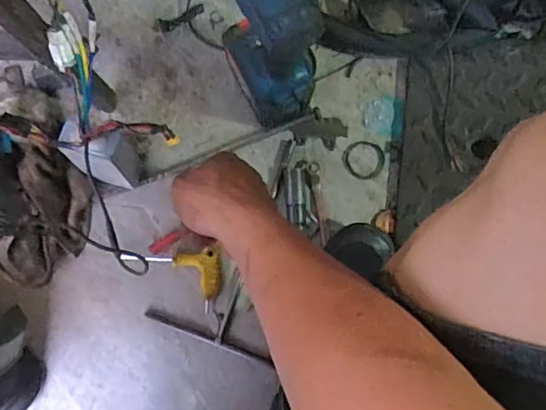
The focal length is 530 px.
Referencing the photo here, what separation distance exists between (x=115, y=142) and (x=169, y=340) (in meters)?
0.254

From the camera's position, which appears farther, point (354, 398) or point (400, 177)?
point (400, 177)

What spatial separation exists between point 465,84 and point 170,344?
50.5 centimetres

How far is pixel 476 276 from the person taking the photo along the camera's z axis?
10.62 inches

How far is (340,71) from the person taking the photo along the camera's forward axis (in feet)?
2.365

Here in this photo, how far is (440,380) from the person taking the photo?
9.36 inches

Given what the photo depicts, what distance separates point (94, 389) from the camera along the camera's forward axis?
67.1cm

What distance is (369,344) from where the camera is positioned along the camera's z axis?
26.1 cm

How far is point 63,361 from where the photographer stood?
670 mm

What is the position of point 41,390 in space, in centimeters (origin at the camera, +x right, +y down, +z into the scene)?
(-28.0, 22.6, 66.3)

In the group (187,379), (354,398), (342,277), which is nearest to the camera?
(354,398)

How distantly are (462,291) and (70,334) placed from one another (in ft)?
1.768

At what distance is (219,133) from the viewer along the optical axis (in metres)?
0.709

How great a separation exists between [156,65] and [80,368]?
0.400m

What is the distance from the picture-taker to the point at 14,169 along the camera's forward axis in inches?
25.28

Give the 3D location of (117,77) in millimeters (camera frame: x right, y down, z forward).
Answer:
(-205, -168, 711)

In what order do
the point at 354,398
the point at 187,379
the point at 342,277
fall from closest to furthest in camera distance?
the point at 354,398 → the point at 342,277 → the point at 187,379

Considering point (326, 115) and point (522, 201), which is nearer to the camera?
point (522, 201)

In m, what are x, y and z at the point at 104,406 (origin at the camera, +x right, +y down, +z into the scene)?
(-0.207, 0.248, 0.669)

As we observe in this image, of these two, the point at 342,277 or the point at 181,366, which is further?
the point at 181,366

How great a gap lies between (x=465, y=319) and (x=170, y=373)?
48.1 cm

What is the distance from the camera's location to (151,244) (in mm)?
685

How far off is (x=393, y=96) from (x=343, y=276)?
1.508 ft
